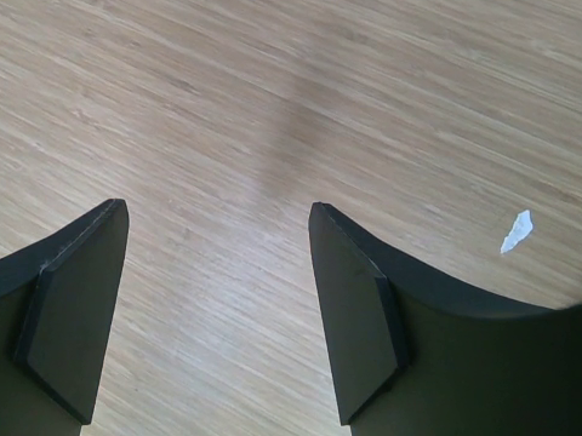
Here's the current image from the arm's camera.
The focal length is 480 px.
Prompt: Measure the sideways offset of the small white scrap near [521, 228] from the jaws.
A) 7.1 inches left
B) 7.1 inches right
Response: B) 7.1 inches right

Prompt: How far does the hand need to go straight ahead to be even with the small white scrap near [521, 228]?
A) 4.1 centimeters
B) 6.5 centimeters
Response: B) 6.5 centimeters

